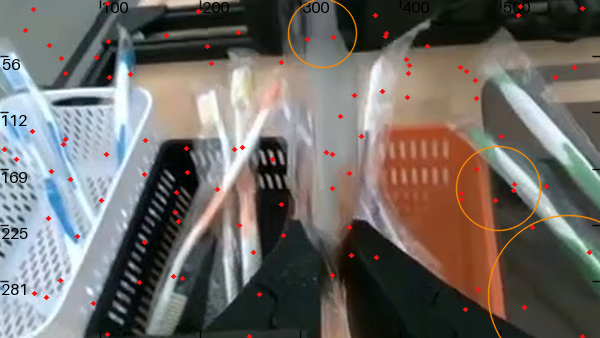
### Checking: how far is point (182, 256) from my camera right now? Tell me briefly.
About 32 centimeters from the camera.

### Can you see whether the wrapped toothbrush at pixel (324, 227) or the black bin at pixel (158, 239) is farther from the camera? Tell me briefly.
The black bin lies farther out.

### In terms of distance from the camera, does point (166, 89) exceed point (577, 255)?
Yes.

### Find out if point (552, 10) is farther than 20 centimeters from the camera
Yes.

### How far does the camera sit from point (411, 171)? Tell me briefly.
It's roughly 35 centimeters from the lens.

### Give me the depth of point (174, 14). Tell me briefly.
54 centimeters from the camera.

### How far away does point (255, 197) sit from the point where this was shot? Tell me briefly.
The camera is 34 centimeters from point (255, 197).

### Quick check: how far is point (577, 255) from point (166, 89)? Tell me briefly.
It's about 38 centimeters.

